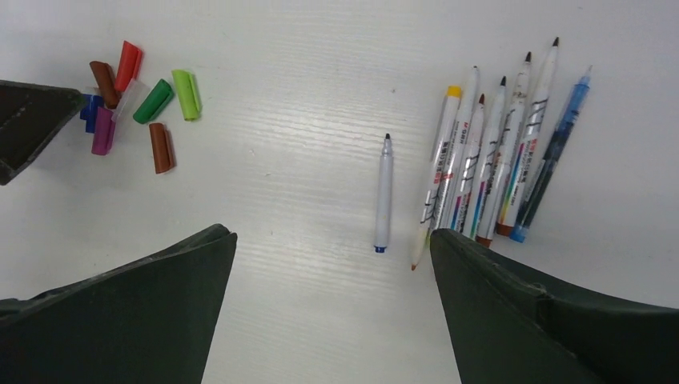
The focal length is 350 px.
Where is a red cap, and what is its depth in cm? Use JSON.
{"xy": [130, 56], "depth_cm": 28.6}
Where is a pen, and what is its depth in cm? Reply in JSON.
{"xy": [580, 88], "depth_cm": 22.1}
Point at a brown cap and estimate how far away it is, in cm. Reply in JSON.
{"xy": [161, 140], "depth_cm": 28.5}
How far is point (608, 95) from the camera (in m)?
0.22
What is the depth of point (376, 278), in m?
0.26
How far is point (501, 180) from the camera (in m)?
0.23
